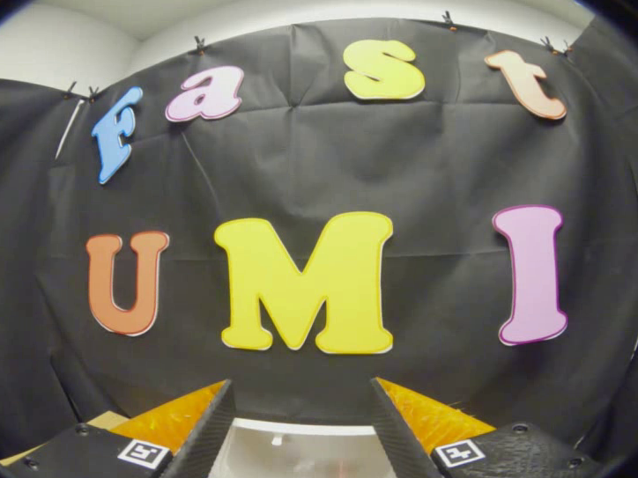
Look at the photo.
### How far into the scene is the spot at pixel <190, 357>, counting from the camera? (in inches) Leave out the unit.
21.4

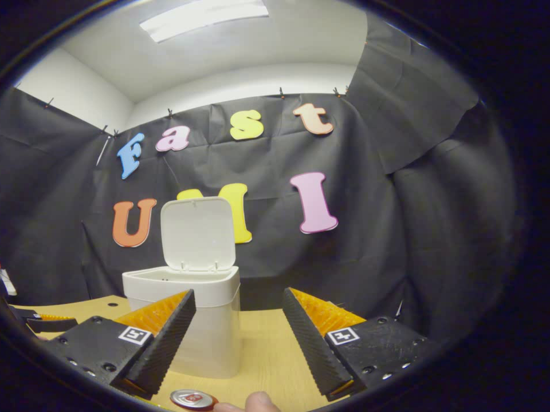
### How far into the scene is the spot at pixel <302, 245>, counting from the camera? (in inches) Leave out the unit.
29.5

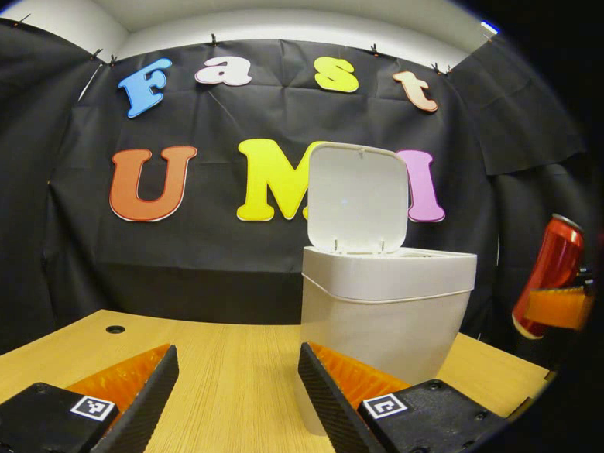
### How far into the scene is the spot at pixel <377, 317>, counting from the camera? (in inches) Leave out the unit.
7.7

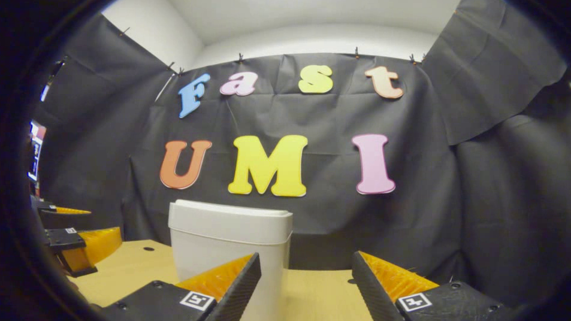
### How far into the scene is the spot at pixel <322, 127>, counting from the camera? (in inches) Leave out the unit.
34.8

